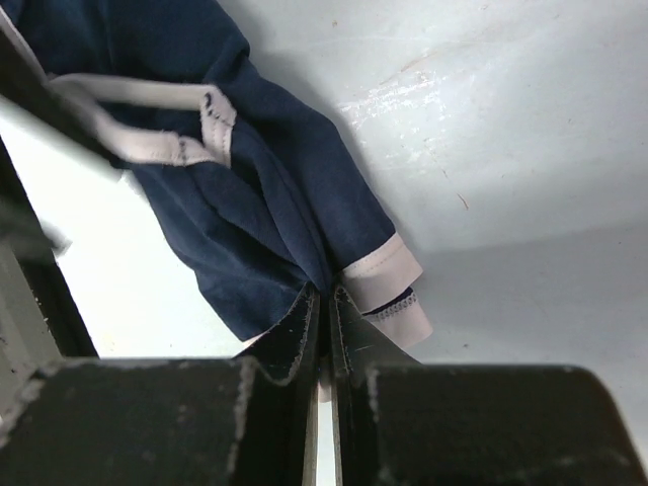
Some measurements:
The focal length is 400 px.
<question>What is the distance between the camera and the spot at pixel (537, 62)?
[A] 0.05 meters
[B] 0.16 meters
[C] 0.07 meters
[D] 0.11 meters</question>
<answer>D</answer>
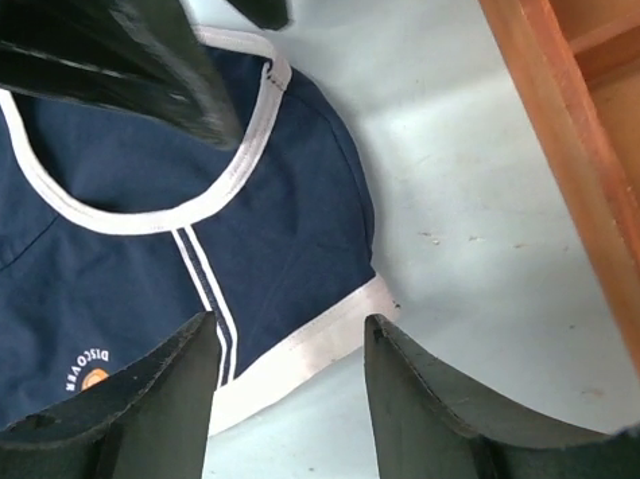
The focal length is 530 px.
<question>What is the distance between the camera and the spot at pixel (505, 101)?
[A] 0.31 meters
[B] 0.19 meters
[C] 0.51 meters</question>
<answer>B</answer>
